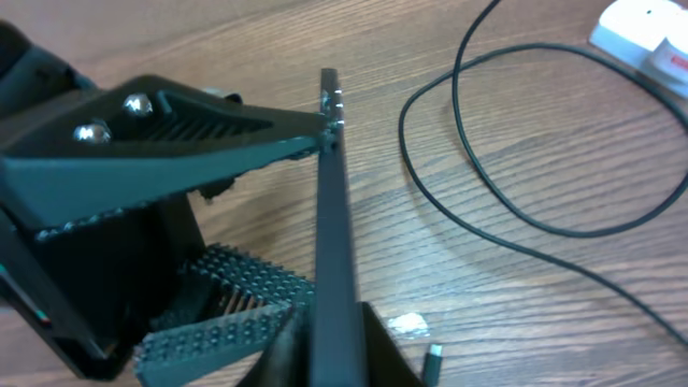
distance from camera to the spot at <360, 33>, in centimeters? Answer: Somewhere near 40.2 cm.
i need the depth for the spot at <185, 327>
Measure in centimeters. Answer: Estimated at 13.8 cm.
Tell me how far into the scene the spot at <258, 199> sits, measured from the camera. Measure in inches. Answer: 13.3 in from the camera.
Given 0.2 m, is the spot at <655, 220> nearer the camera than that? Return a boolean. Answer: False
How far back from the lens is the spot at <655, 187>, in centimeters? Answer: Looks like 27.9 cm.
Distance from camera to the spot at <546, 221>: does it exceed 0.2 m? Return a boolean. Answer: True
